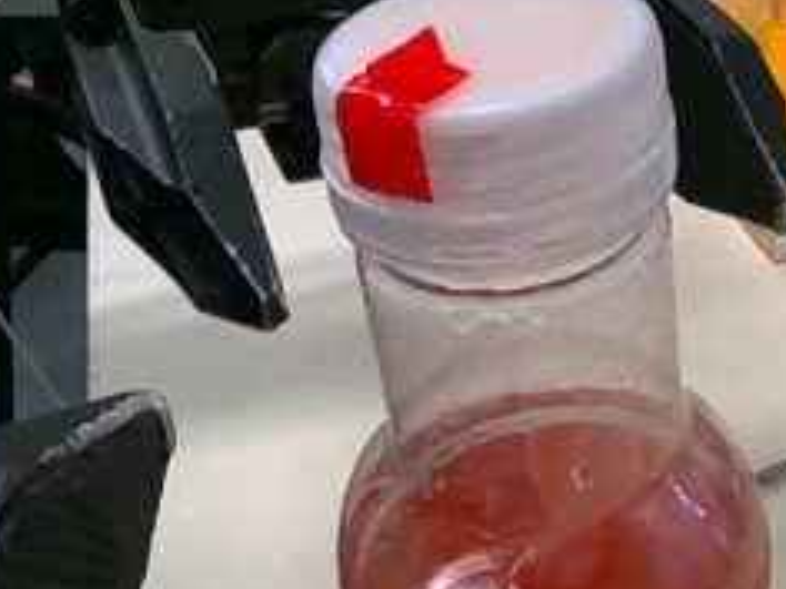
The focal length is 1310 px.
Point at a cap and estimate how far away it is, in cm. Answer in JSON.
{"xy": [497, 124], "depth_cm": 12.6}
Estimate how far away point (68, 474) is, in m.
0.081
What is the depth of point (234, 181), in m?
0.179
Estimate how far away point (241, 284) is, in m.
0.175
